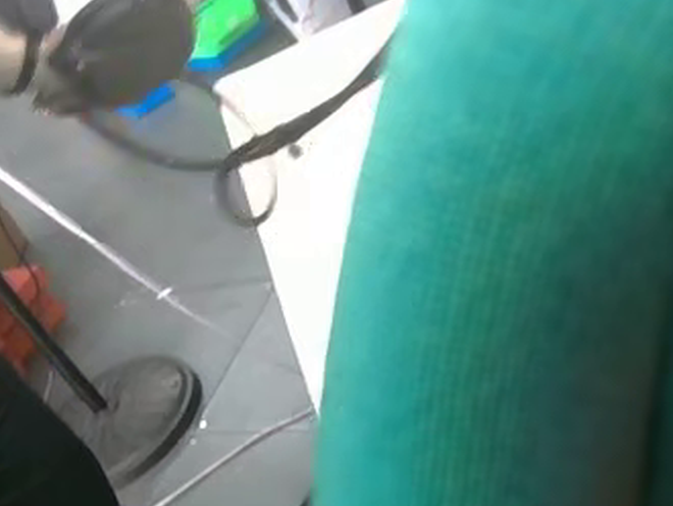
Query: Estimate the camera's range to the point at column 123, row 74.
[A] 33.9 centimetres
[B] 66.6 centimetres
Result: [A] 33.9 centimetres
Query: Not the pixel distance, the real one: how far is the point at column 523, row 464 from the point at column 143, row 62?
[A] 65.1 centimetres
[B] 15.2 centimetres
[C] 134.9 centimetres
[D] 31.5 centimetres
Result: [D] 31.5 centimetres
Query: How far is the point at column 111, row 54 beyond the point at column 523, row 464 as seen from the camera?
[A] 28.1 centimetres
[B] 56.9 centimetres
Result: [A] 28.1 centimetres
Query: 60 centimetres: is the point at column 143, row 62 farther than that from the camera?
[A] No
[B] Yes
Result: [A] No
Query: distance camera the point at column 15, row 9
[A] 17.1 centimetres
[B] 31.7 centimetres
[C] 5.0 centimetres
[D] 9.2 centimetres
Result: [B] 31.7 centimetres
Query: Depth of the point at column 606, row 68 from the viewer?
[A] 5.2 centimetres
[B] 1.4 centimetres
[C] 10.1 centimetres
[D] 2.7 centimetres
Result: [A] 5.2 centimetres
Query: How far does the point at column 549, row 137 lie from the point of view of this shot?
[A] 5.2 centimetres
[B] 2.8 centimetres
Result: [A] 5.2 centimetres
